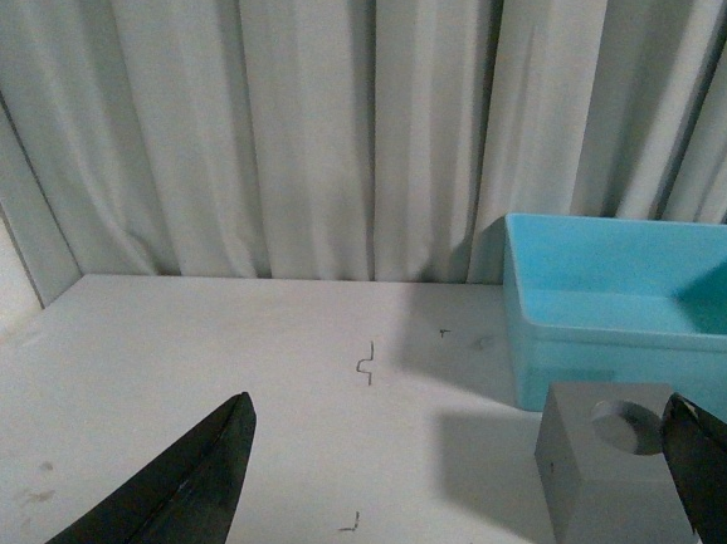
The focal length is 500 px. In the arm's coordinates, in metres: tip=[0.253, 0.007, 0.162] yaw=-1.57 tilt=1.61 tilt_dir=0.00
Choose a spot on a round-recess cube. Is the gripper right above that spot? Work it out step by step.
Round-recess cube: at (613, 486)
Going straight down, the gripper lands: below the image
Offset right in the image ≈ 0.127 m
Offset up in the image ≈ 0.134 m
Image right, in the arm's axes = (cos(yaw), sin(yaw)) = (cos(-1.57), sin(-1.57)) = (0.001, -1.000)
Image up, in the arm's axes = (-sin(yaw), cos(yaw)) = (1.000, 0.001)
Move = offset right · image right + offset up · image up = 0.127 · (0.001, -1.000) + 0.134 · (1.000, 0.001) = (0.134, -0.127) m
Goal = tip + move = (0.253, 0.007) + (0.134, -0.127) = (0.387, -0.120) m
Distance to move = √(0.134² + (-0.127)²) = 0.185 m
Lined up (within 0.02 m)? 0.185 ≥ 0.02, so no
